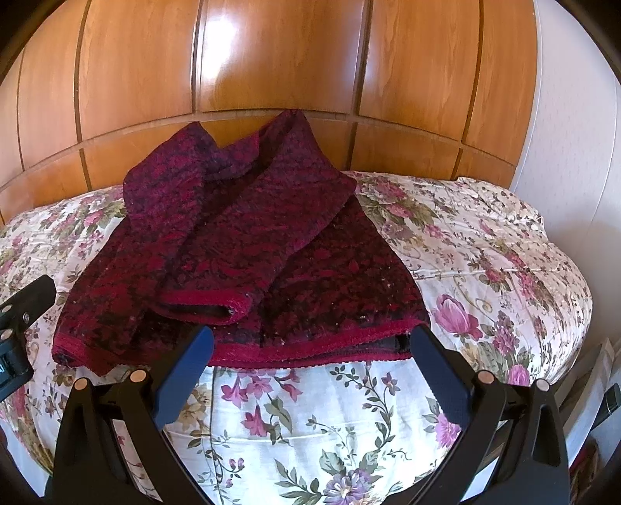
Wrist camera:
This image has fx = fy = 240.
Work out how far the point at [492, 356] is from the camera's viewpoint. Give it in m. 0.206 metres.
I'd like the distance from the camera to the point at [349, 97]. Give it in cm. Looks like 50.7 centimetres.
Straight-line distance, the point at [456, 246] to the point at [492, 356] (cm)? It comes to 22.7 centimetres.
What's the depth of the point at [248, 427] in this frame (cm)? 14.6 centimetres.
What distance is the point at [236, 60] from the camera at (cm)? About 39.9 centimetres from the camera.
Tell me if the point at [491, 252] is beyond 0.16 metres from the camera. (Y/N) Y
